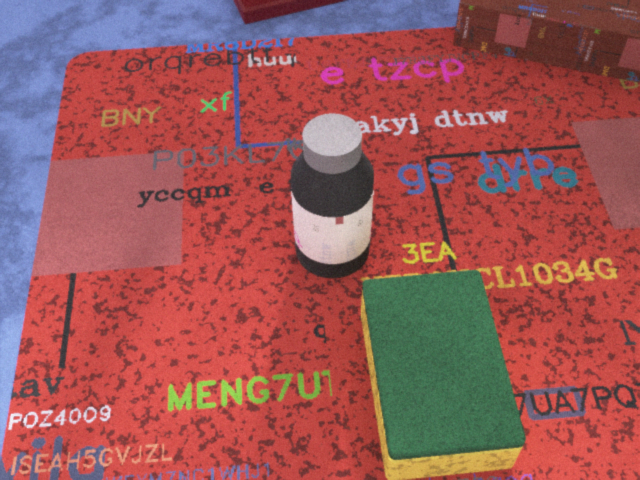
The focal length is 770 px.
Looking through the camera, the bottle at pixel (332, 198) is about 396 mm away.
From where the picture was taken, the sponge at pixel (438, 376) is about 375 mm away.
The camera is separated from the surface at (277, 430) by 395 mm.
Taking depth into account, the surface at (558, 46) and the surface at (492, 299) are 214 mm apart.
